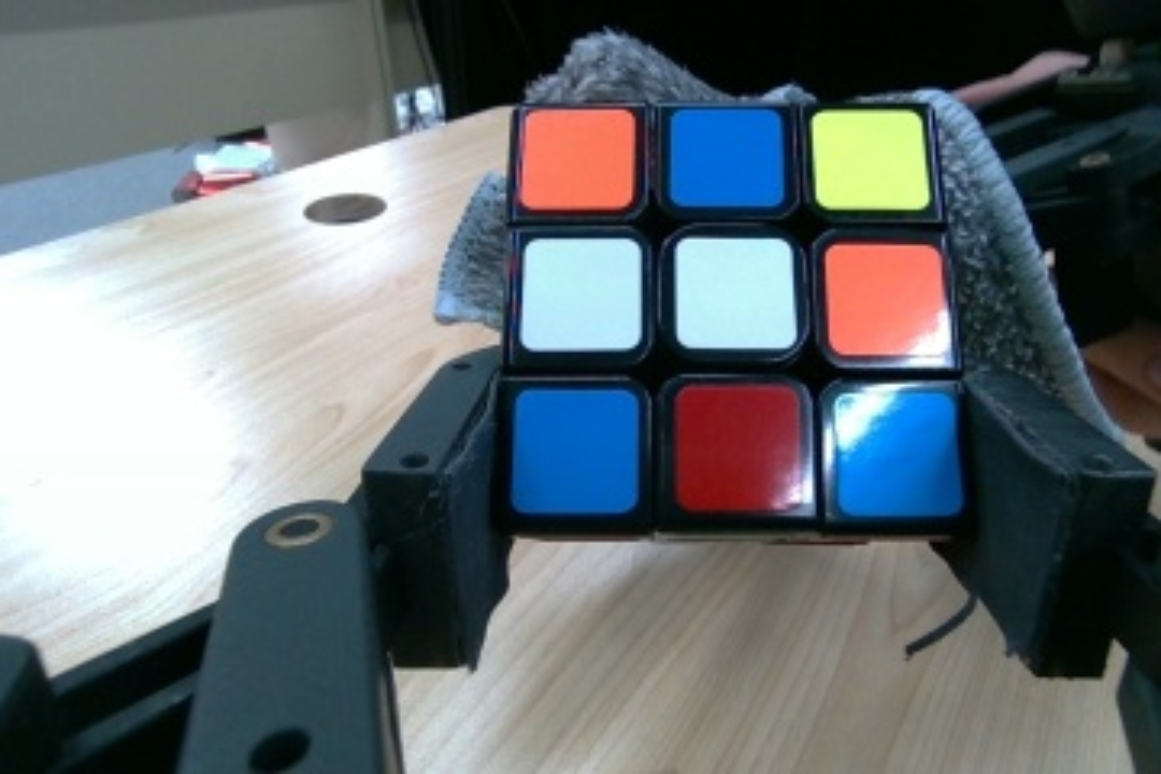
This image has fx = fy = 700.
> Pretend the robot grabs the multicoloured plastic puzzle cube located at <730, 391> and brings it to the grey furry cloth located at <1020, 337>. Does the gripper carry it left or right in the frame?
Right
> Is the multicoloured plastic puzzle cube located at <730, 391> at a larger or smaller distance from the camera than the grey furry cloth located at <1020, 337>? Say farther or closer.
Closer
> Would the multicoloured plastic puzzle cube located at <730, 391> be too wide to fit between fingers spread 4 cm apart? Reply YES or NO.
YES
